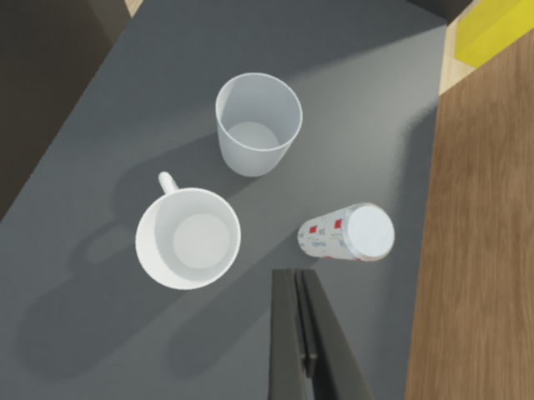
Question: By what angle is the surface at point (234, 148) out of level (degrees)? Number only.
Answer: 90

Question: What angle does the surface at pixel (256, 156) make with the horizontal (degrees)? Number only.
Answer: 90

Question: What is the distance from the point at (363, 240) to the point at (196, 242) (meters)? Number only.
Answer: 0.205

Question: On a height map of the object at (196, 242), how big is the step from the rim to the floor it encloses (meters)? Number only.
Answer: 0.097

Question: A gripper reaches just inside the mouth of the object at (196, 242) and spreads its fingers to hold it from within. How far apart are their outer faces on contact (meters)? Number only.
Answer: 0.087

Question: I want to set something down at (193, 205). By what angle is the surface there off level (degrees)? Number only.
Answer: 85

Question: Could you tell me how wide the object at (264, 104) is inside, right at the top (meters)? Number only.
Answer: 0.094

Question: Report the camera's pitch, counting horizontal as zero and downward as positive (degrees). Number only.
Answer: 74

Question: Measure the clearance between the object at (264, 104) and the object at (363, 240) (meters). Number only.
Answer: 0.090

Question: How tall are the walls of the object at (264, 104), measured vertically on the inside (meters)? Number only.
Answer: 0.095

